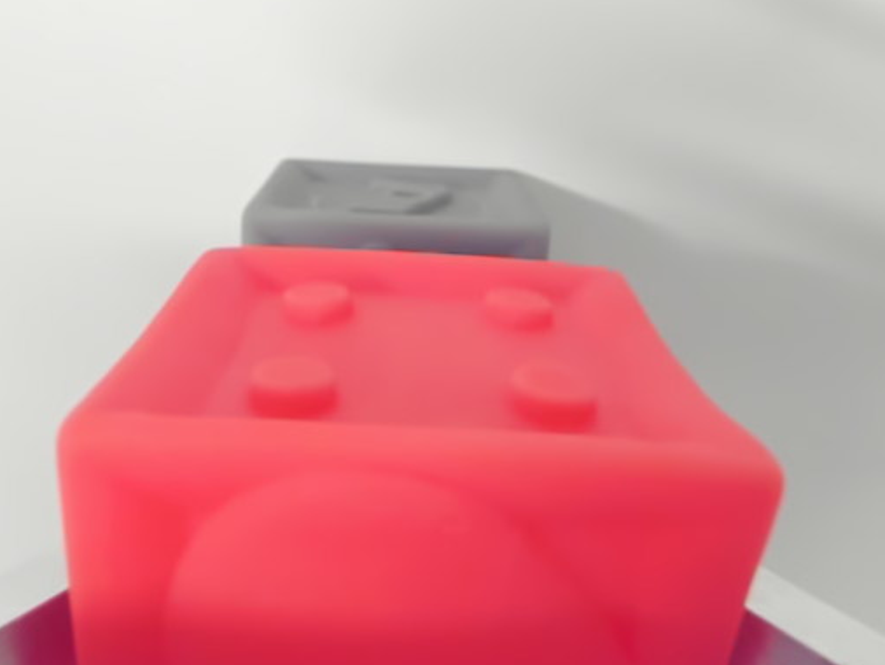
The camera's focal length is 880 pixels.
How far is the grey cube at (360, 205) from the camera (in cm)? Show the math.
True size ≈ 5.3 cm
Opposite edges: (252, 200), (544, 215)
Apparent size = √((544 - 252)² + (215 - 200)²) = 292 px
Distance from the camera = focal length · true size / apparent size = 880 · 5.3 / 292 = 16.0 cm
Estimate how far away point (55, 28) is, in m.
0.193
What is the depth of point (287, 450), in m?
0.067
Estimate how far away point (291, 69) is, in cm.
19.6
